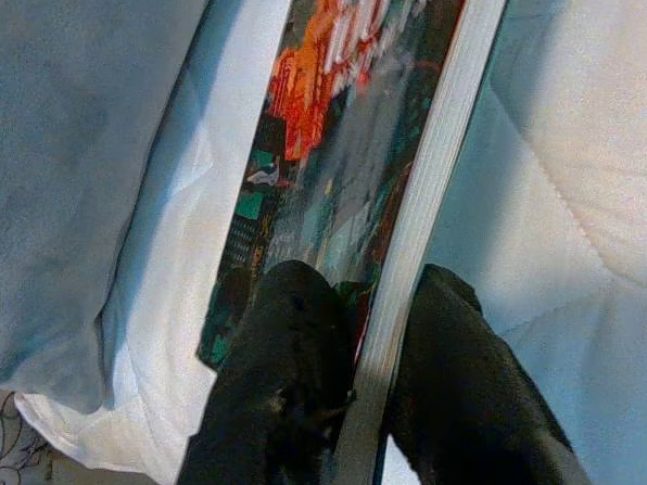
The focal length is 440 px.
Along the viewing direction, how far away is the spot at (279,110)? 7.7 in
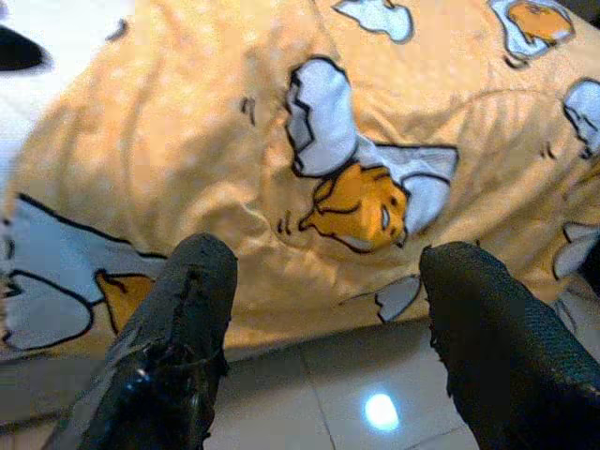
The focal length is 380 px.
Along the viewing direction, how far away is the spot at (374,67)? 18.3 in
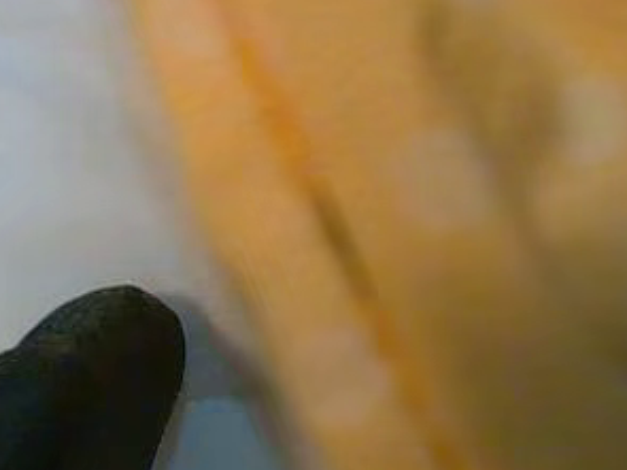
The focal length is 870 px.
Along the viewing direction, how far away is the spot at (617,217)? 3.9 in
